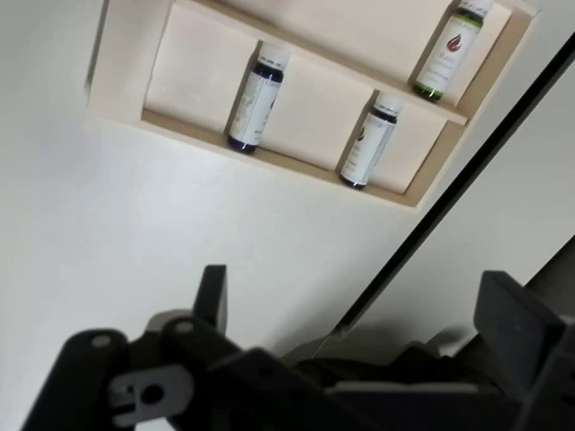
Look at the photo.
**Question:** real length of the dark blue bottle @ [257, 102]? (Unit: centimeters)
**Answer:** It comes to about 7.8 centimeters.

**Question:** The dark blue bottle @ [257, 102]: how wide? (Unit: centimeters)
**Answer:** 2.4 centimeters wide.

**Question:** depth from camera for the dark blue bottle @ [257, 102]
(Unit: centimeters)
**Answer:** Around 34.1 centimeters.

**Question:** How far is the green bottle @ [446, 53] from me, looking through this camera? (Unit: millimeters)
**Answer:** 347 millimeters.

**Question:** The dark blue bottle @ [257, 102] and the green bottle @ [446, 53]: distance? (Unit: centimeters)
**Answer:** It's about 14.5 centimeters.

